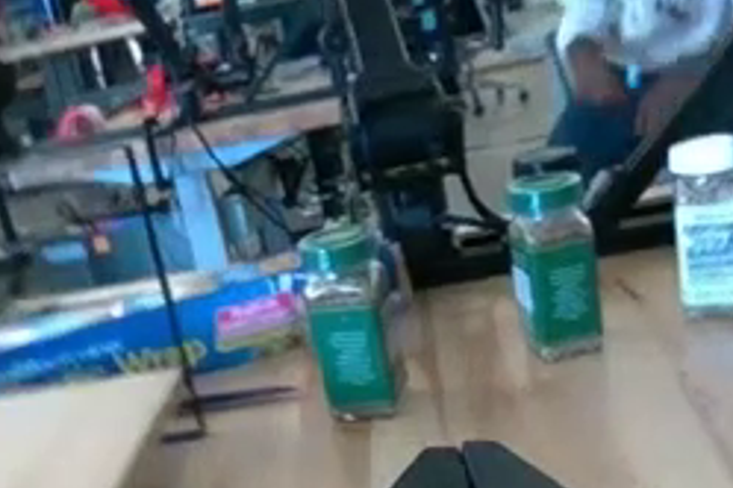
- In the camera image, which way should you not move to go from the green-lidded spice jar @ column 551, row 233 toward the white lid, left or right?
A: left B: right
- A
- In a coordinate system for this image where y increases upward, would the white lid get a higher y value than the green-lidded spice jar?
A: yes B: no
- A
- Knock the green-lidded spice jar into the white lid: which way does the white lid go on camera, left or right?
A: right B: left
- A
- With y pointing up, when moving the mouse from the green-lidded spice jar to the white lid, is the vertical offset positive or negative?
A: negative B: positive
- B
